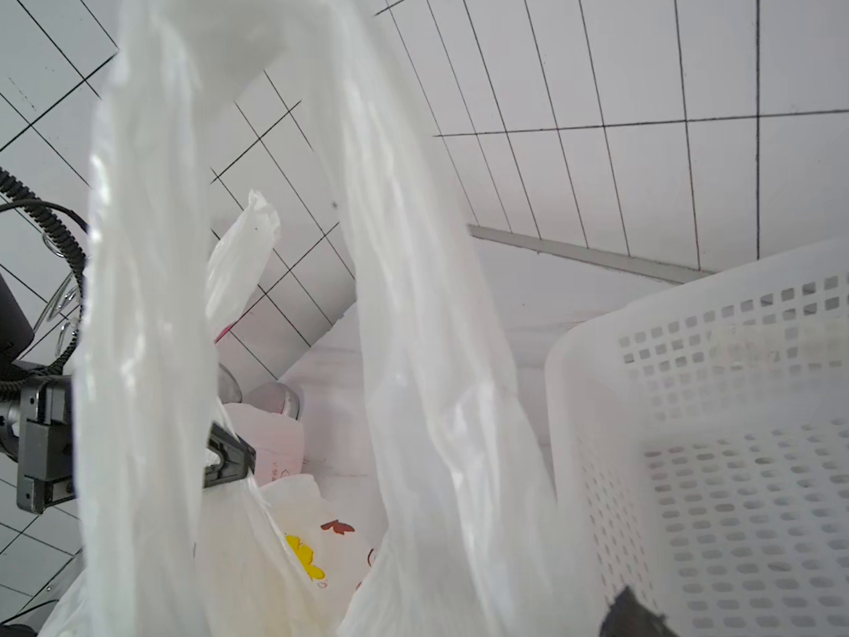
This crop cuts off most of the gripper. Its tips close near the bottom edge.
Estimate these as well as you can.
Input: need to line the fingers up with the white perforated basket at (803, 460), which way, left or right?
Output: right
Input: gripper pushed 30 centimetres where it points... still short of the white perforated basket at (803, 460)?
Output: no
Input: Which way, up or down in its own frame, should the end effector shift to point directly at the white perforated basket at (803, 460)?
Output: down
